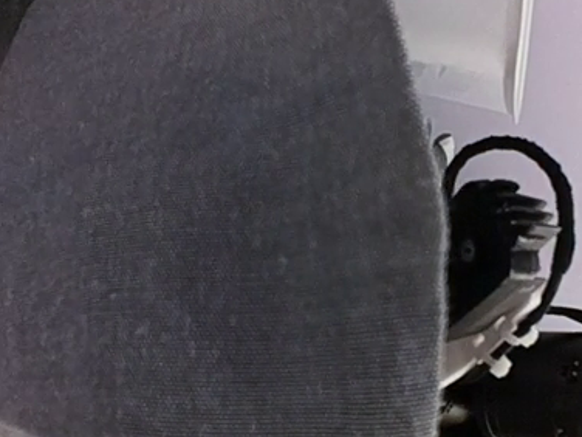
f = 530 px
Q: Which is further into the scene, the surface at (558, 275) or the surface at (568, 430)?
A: The surface at (568, 430).
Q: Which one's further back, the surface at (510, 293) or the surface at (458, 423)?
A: The surface at (458, 423).
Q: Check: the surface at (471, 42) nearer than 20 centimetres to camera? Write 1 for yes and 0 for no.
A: 0
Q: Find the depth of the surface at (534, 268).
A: Roughly 13.8 centimetres.
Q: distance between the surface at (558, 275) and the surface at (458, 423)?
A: Roughly 14.1 centimetres.
